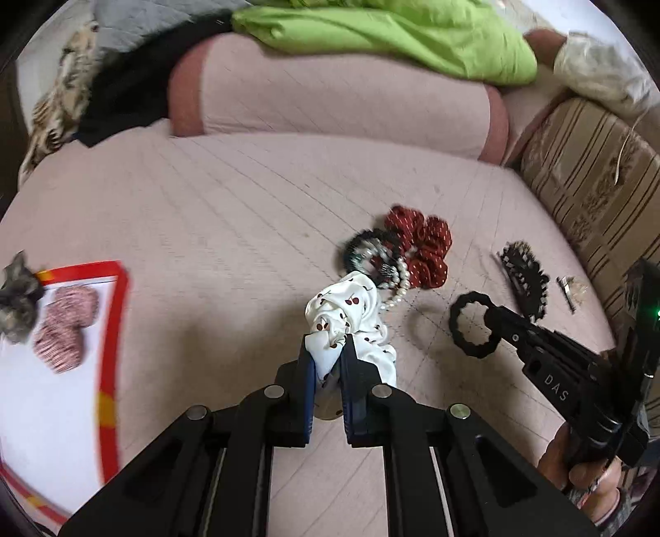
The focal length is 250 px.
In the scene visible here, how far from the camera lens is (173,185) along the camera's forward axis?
286 mm

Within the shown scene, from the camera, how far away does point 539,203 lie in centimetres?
42.6

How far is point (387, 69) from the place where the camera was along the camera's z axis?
1.182ft

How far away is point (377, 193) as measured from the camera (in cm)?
32.0

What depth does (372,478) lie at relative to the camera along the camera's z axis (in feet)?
0.45

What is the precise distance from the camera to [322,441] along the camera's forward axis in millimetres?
153

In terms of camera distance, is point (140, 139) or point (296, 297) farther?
point (140, 139)

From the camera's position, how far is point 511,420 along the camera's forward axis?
166 millimetres

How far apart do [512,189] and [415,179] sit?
10.78 inches

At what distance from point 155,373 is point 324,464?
0.15 m

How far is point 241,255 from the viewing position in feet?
0.77

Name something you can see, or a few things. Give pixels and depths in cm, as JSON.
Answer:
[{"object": "white cherry-print scrunchie", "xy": [351, 305], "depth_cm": 12.7}, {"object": "pink quilted sofa seat", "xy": [248, 214], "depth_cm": 26.8}]

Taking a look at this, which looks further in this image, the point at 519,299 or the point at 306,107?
the point at 306,107

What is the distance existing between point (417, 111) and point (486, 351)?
1.522ft

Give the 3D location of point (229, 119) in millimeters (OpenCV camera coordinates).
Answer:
(-190, -302, 393)

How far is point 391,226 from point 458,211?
0.493 feet

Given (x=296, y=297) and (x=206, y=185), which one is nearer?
(x=296, y=297)

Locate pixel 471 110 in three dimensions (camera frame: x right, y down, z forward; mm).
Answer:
(316, -368, 405)
